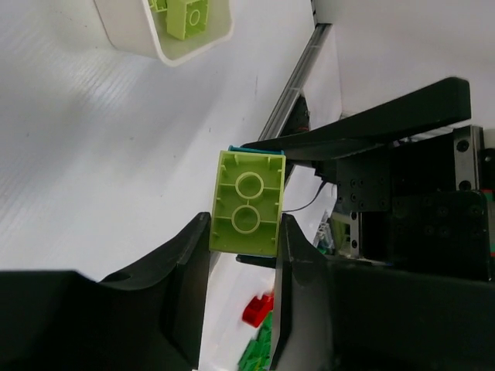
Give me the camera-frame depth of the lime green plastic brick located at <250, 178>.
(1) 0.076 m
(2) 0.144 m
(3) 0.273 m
2
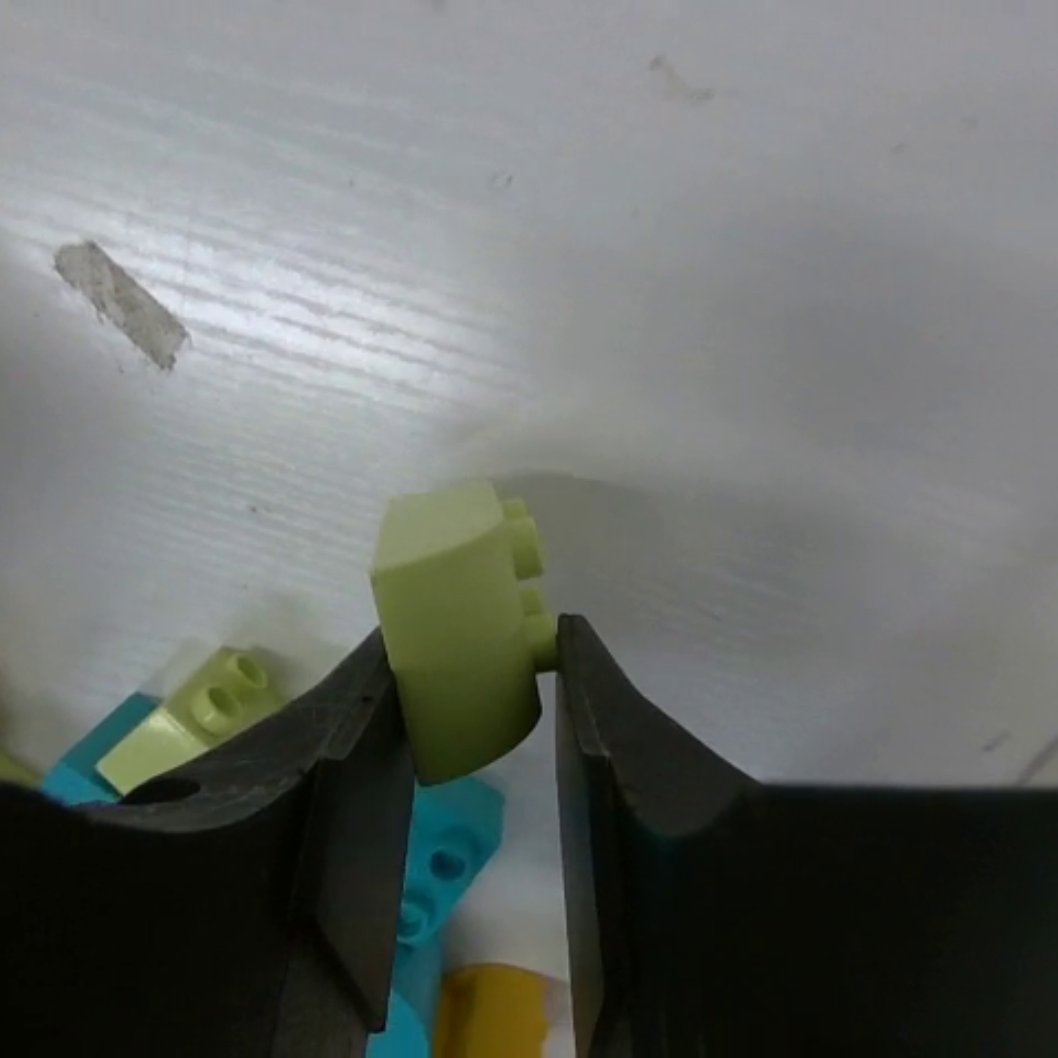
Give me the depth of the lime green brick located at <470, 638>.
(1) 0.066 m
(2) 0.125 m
2
